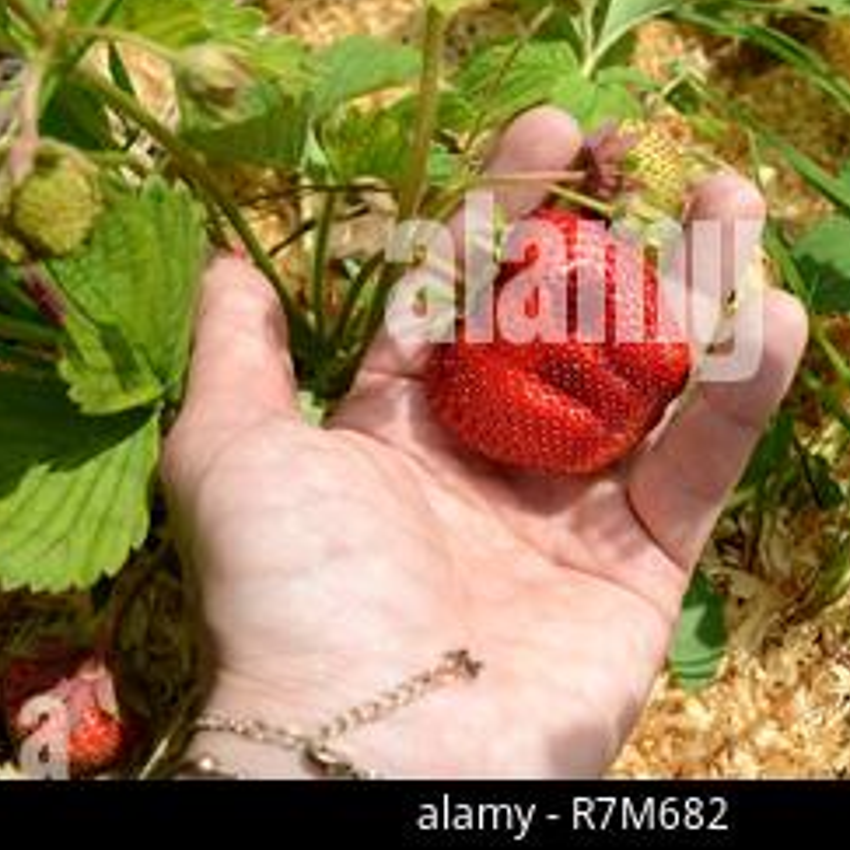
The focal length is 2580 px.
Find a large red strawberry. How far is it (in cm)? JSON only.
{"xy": [564, 369], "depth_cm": 43.9}
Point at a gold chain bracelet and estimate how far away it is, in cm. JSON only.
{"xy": [334, 729], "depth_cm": 40.6}
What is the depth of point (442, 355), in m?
0.452
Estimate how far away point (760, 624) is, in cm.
50.1
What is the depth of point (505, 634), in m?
0.435
